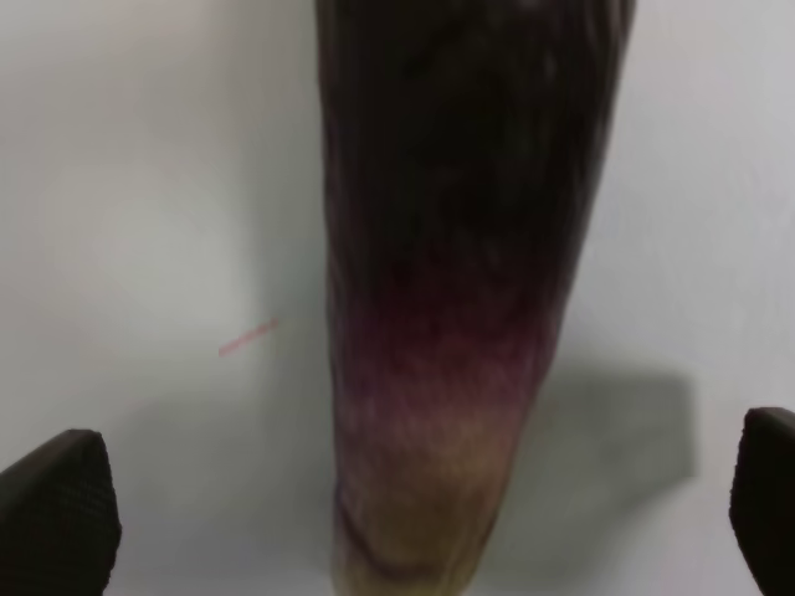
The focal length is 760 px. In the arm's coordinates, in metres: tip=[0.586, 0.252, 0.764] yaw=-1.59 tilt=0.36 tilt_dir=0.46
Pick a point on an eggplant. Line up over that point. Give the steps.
Eggplant: pixel (449, 369)
Spot straight below the gripper: (424, 475)
Offset right in the image ≈ 0.007 m
Offset up in the image ≈ 0.021 m
Image right, in the arm's axes = (cos(yaw), sin(yaw)) = (cos(-1.59), sin(-1.59)) = (-0.019, -1.000)
Image up, in the arm's axes = (-sin(yaw), cos(yaw)) = (1.000, -0.019)
Move = offset right · image right + offset up · image up = 0.007 · (-0.019, -1.000) + 0.021 · (1.000, -0.019) = (0.021, -0.007) m
Target = tip + move = (0.586, 0.252) + (0.021, -0.007) = (0.607, 0.245) m
Distance to move = √(0.021² + (-0.007)²) = 0.022 m
Already lined up (within 0.02 m)? 0.022 ≥ 0.02, so no
